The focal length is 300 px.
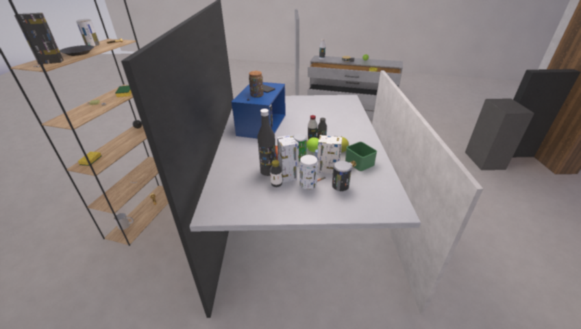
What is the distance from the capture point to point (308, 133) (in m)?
1.55

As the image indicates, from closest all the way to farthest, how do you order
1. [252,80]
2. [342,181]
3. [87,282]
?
[342,181] → [252,80] → [87,282]

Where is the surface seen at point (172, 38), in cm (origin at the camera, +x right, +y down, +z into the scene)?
(-40.5, -43.1, 101.9)

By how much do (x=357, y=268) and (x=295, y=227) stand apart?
750mm

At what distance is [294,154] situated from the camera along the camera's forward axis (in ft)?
4.04

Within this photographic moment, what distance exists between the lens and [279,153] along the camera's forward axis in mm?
1262

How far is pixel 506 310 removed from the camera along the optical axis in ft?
4.79

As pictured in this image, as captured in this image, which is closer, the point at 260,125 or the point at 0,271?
the point at 260,125

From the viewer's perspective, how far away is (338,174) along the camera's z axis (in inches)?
46.93

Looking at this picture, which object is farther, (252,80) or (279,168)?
(252,80)

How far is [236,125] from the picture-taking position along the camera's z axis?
1.59 metres

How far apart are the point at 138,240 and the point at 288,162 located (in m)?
1.21

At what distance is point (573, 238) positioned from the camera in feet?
5.97

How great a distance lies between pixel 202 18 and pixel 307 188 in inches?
36.38

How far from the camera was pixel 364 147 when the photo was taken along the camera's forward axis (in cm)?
141.9

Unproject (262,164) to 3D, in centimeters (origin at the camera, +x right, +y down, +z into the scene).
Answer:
(-12.2, 0.2, 130.8)

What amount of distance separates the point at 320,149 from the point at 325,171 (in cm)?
12.1
